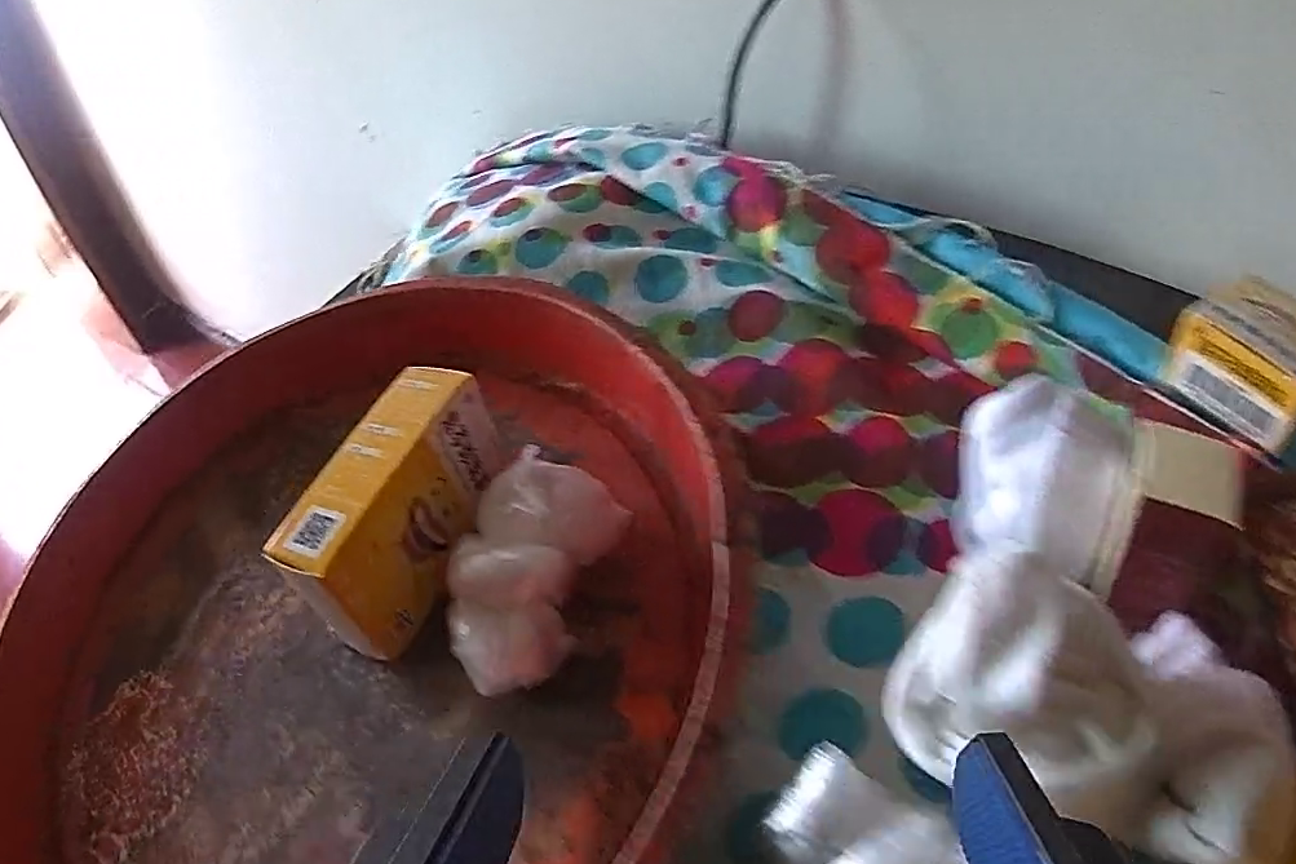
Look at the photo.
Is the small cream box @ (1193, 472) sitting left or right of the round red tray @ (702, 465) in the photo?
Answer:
right
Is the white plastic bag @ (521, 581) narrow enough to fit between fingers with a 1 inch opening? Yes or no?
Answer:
no
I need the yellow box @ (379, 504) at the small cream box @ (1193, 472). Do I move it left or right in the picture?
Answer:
right
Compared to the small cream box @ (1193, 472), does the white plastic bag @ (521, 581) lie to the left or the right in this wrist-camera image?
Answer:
left
